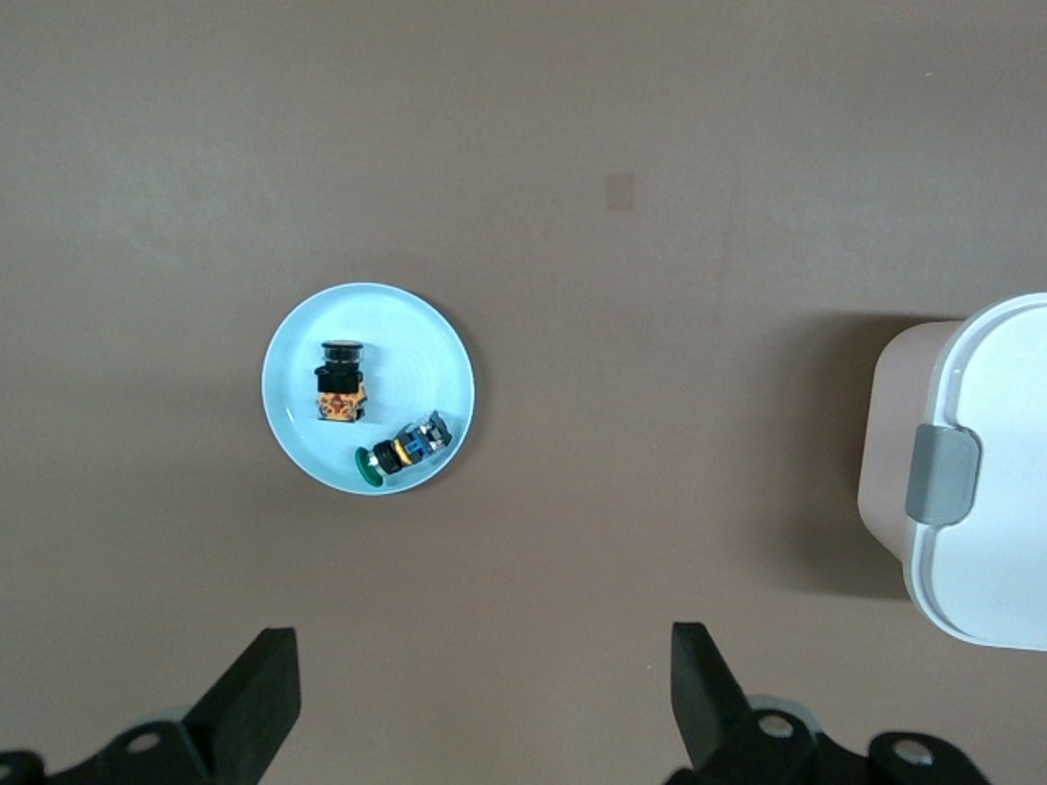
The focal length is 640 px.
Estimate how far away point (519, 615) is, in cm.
58.9
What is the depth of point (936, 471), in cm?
39.9
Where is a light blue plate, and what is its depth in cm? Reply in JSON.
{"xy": [416, 367], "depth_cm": 55.4}
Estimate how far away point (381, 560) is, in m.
0.585
